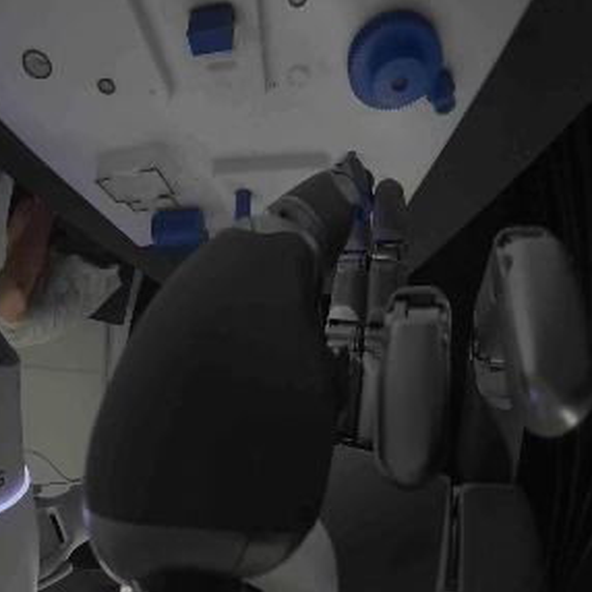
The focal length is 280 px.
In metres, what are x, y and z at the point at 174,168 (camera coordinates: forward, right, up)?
(0.239, -0.115, 0.095)

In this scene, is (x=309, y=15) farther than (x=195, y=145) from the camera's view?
No

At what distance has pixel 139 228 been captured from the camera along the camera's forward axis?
13.41 inches

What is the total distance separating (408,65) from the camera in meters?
0.14

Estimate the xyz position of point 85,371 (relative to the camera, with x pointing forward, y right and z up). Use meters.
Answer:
(1.239, -1.117, -0.333)

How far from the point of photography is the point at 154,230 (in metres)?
0.29

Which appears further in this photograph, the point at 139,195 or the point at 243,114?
the point at 139,195

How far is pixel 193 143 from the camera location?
0.709 feet

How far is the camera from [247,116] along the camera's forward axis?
0.20 metres

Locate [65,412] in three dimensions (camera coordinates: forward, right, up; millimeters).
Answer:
(1137, -1204, -503)

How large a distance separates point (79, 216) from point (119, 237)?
6.9 cm

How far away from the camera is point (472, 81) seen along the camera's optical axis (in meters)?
0.16

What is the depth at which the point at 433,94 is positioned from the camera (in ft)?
0.51

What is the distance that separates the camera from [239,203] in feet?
0.84

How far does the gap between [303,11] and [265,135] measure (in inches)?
3.88

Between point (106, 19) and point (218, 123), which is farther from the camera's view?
point (218, 123)

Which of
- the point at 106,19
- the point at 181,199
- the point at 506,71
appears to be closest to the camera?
the point at 106,19

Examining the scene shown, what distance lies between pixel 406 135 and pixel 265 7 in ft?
0.50

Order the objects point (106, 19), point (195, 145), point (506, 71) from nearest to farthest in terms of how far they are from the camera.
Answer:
point (106, 19) < point (506, 71) < point (195, 145)

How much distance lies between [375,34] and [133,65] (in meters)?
0.15

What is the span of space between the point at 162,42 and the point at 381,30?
0.428 feet

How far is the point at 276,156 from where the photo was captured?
9.38 inches

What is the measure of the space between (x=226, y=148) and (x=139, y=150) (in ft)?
0.25
